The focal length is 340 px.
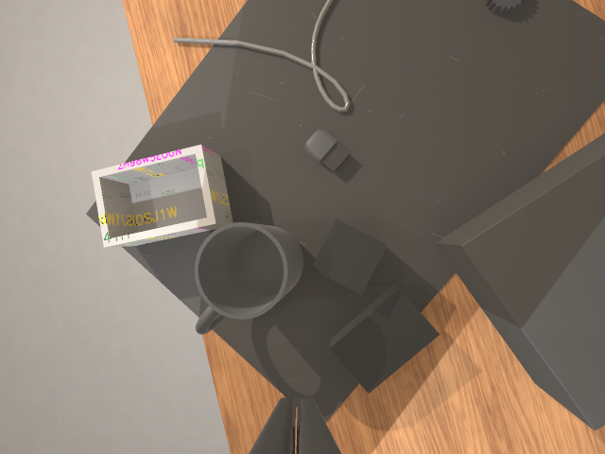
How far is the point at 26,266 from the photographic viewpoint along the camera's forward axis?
53.47 inches

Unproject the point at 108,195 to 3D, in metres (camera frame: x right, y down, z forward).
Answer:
(-0.181, -0.029, 0.312)

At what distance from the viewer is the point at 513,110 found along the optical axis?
301 mm

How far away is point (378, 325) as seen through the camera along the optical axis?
284 mm

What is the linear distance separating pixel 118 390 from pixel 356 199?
1.39m

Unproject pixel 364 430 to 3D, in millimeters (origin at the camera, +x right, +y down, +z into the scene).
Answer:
(58, 189, 312)

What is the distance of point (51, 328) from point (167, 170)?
55.39 inches

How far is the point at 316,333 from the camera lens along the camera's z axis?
12.58 inches

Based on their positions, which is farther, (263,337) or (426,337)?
(263,337)

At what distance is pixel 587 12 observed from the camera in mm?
294

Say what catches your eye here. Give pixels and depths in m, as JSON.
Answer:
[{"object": "mug", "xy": [245, 271], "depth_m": 0.326}, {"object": "block", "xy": [382, 339], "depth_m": 0.283}, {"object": "tray", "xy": [162, 197], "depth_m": 0.341}, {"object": "plug", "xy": [326, 149], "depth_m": 0.311}]

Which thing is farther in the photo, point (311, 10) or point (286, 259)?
point (311, 10)

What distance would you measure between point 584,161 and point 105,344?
152.1 centimetres

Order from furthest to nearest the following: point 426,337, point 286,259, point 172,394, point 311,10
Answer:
point 172,394 > point 311,10 > point 426,337 > point 286,259

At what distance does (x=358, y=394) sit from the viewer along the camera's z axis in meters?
0.31

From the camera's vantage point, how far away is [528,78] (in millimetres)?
300

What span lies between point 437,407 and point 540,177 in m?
0.22

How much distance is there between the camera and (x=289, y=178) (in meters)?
0.33
